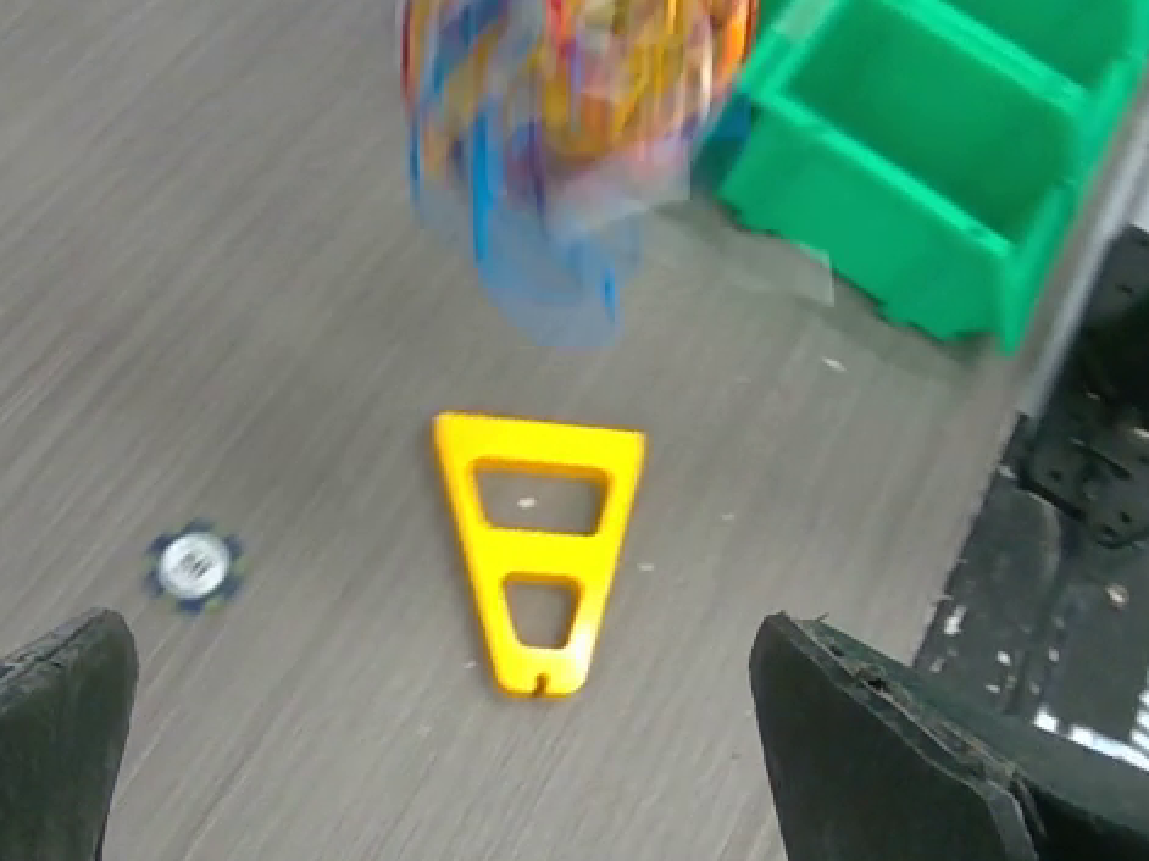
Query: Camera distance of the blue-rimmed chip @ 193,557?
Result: 44.6 centimeters
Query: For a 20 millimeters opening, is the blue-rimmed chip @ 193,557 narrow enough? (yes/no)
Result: No
